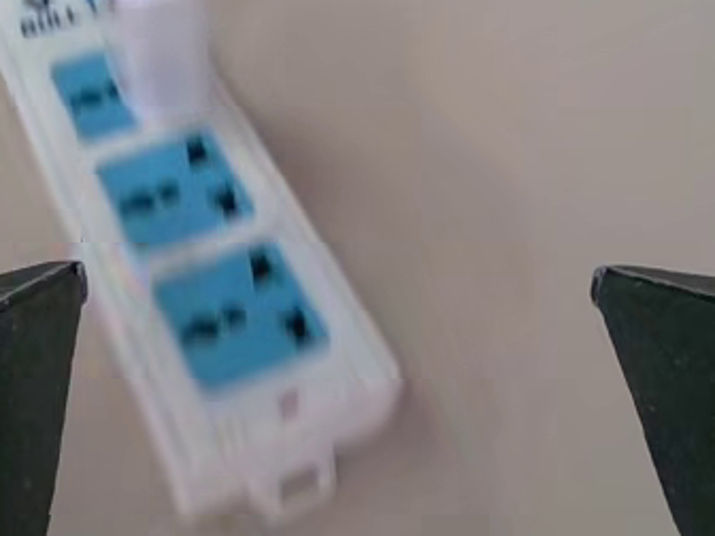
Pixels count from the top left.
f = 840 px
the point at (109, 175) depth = 8.7 in
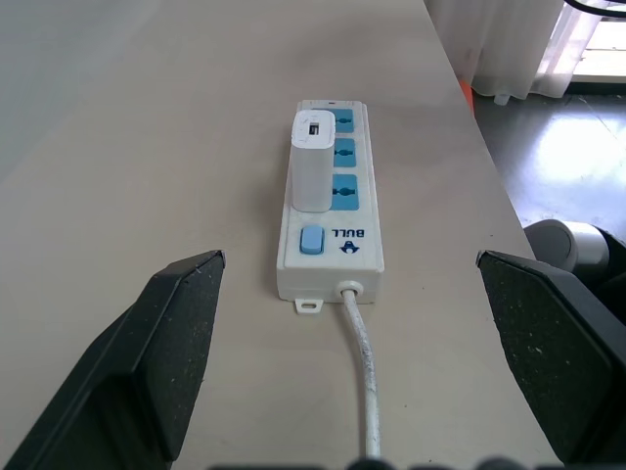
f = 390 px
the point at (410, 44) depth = 18.8 in
